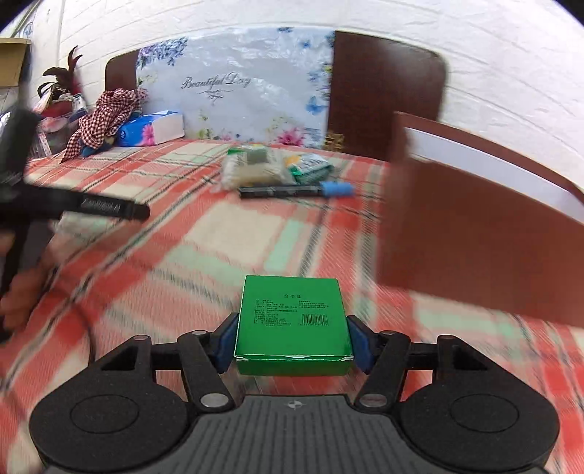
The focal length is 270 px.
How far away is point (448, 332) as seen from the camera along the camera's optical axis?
0.163 meters

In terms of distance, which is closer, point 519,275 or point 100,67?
point 519,275

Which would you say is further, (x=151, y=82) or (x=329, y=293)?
(x=151, y=82)

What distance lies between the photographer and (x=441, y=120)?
0.406 meters

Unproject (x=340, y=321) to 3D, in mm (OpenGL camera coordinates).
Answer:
(21, -32, -127)

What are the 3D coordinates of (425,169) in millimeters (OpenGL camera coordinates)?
(73, 49, -135)

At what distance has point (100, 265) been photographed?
185 mm

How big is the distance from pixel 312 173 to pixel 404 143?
16.5cm

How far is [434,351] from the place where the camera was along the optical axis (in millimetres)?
82

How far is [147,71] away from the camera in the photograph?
0.461 m

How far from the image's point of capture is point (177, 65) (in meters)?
0.445

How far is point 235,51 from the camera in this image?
411 mm

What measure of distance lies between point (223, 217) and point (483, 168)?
0.314m

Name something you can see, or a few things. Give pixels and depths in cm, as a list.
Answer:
- green box (292,325): 12.4 cm

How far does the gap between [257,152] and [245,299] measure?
248mm

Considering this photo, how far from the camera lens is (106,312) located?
0.150m

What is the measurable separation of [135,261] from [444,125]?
0.349m
